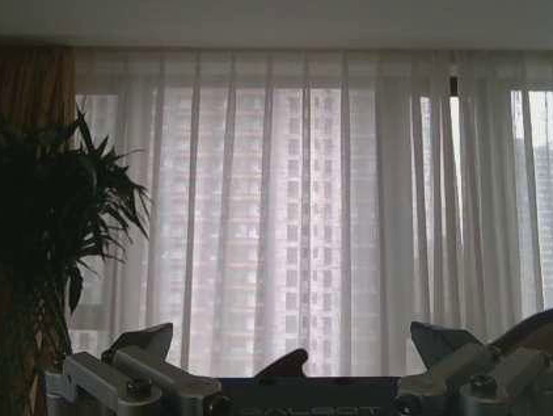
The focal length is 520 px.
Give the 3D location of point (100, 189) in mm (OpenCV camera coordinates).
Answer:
(-650, -68, 1896)

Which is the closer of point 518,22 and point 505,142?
point 518,22

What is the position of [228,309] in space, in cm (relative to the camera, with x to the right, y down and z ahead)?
(-23.0, 48.6, 248.4)

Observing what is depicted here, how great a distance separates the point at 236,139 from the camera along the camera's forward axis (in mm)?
2631

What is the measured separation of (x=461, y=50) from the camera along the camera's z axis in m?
2.730

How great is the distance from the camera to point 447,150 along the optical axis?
8.610 feet

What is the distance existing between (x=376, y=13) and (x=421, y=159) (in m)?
0.773

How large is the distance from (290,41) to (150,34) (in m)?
0.667

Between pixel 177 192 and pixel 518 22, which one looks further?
pixel 177 192

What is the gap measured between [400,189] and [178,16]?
1.321 metres

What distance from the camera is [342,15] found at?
221.5 cm

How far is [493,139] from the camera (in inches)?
104.33

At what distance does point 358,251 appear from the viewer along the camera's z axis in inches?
99.70

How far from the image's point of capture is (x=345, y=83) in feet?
8.765

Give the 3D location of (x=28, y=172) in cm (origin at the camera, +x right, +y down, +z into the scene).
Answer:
(-83.8, -12.0, 172.6)

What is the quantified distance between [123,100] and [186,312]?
1.145 metres

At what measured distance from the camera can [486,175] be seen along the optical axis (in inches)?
103.08

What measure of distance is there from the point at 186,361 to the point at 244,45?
1.549m

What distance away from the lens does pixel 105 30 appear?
2391 millimetres

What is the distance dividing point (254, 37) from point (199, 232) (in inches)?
38.46
